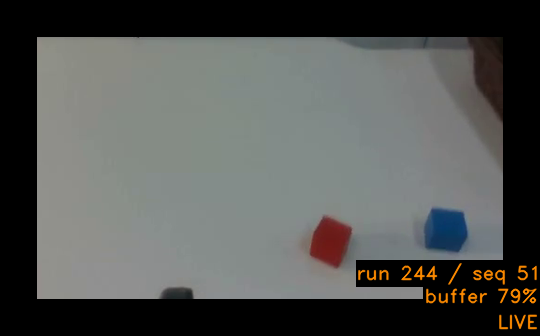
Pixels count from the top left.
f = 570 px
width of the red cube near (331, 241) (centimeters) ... 3
